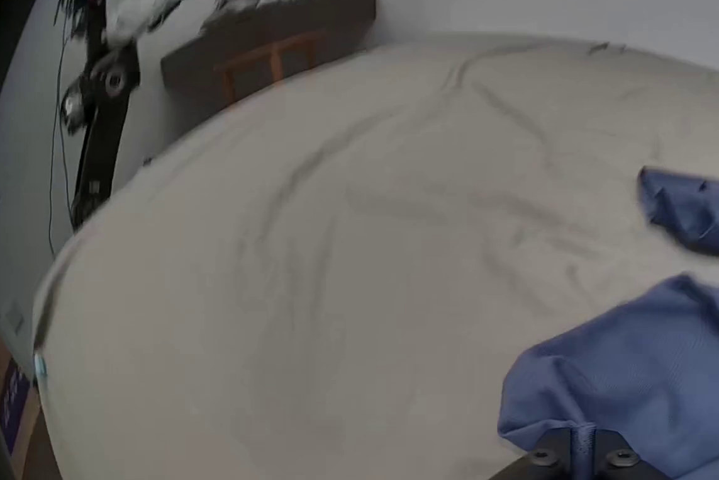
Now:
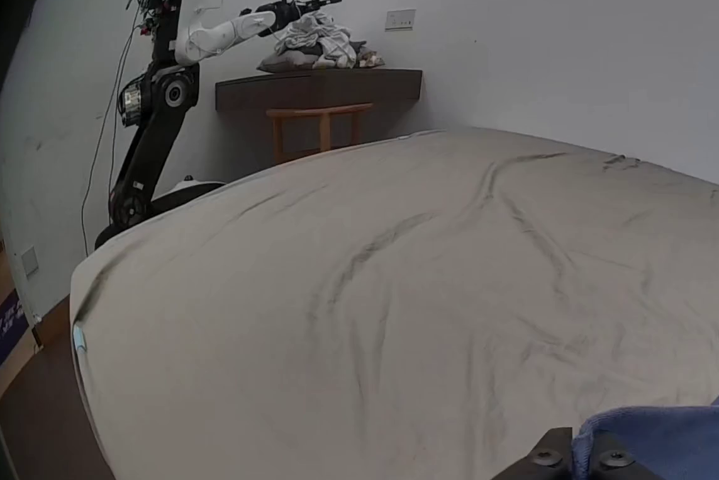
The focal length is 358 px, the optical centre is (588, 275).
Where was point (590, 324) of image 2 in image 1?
[597, 199]
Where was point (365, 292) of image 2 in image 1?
[309, 204]
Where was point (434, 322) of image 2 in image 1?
[393, 221]
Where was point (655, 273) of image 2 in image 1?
[665, 144]
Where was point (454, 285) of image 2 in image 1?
[418, 175]
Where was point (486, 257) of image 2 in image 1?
[457, 141]
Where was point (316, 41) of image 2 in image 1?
out of view
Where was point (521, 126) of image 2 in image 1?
[490, 25]
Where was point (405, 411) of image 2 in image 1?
[354, 344]
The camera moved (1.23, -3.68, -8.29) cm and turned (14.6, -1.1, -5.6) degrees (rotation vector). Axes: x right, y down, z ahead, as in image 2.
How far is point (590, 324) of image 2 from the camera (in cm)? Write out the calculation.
Same point in image 1: (597, 199)
Lens distortion: small
Corrected for the turn = (597, 199) rotated by (-14.6, 1.1, 5.6) degrees = (606, 293)
Parallax in y = 293 - 324 = -31 px
Pixels from centre = 293 - 275 = 18 px
Depth = (focal length * move down - pixels from centre * move ahead) / parallax = (358 * (-3.68) - 18 * (-8.29)) / (-31) = (-1317.44 - (-149.22)) / (-31) = -1168.22 / (-31) = 37.7 cm
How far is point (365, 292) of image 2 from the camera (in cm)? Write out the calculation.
Same point in image 1: (309, 204)
Lens distortion: too large to triangulate
Depth by eye ≈ 33.3 cm
